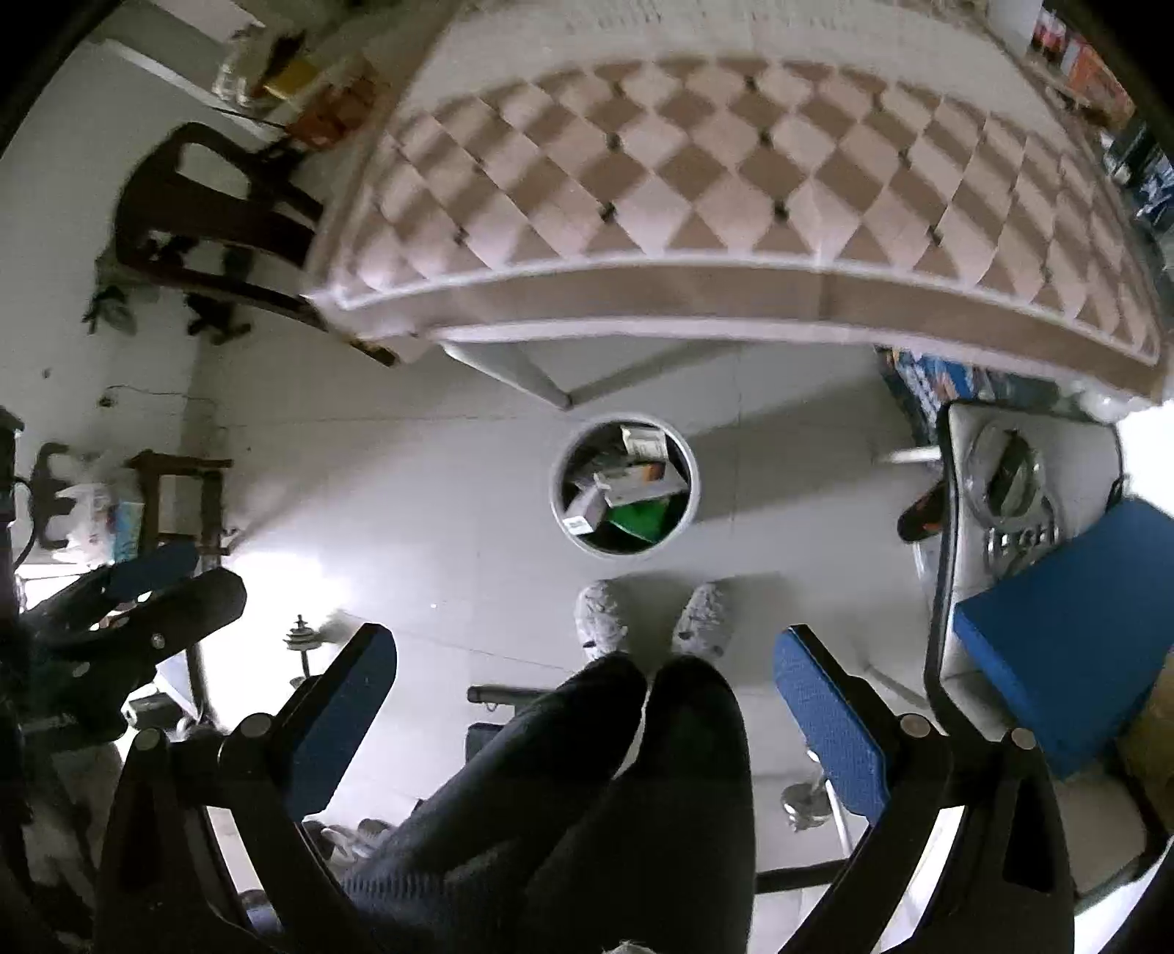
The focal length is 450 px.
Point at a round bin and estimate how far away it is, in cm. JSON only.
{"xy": [609, 541], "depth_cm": 72.8}
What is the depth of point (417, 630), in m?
1.11
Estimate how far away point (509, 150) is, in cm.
27.9
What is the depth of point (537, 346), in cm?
105.9
